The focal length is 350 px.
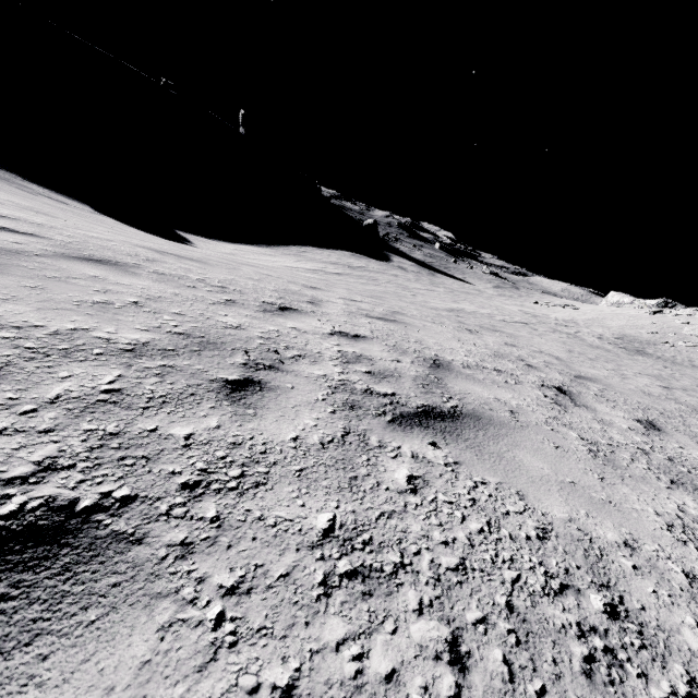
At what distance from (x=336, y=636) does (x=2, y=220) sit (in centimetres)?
606

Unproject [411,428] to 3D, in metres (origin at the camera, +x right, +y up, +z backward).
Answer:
(0.41, -0.52, -2.30)

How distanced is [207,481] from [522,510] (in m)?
1.51

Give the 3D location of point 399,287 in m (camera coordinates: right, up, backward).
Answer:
(3.46, 4.21, -23.84)

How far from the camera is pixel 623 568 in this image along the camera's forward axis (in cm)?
158

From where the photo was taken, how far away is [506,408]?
3.39m

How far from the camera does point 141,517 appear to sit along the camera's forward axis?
1071 mm

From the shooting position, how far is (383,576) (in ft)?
3.74

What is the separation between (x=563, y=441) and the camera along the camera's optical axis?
9.77ft

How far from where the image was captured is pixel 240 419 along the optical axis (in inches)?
69.7

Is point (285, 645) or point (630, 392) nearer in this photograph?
point (285, 645)

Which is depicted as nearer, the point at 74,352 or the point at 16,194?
the point at 74,352

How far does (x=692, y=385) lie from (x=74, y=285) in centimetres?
1630

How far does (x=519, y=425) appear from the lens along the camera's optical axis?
3.01m

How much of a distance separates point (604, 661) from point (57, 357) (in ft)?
8.34

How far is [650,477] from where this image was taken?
9.25 ft

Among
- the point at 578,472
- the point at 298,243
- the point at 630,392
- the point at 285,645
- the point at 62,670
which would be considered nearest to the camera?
the point at 62,670

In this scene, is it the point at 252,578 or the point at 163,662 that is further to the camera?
the point at 252,578

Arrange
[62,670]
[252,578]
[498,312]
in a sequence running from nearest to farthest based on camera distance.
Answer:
[62,670], [252,578], [498,312]

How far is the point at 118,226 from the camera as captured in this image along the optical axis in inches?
658

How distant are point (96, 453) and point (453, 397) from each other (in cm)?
270

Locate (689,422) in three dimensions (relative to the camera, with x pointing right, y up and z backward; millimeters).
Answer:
(5417, -1170, -5547)

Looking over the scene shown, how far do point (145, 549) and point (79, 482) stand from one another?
13.6 inches
